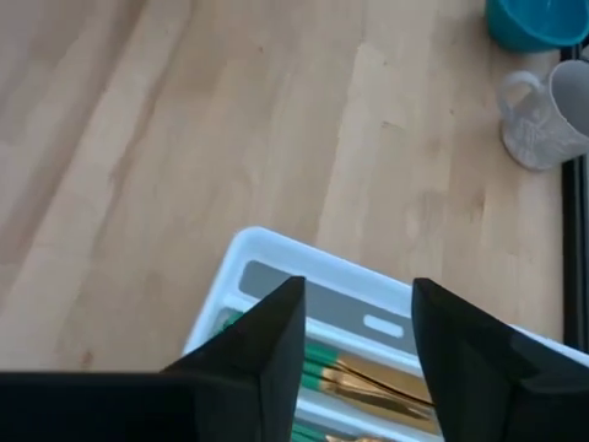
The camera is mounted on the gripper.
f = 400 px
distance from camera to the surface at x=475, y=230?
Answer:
437 mm.
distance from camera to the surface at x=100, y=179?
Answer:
371 mm.
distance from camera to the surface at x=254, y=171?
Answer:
405 mm.
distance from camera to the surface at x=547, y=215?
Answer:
466 mm.
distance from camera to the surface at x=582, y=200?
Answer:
462 mm.
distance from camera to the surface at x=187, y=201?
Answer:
381 mm.
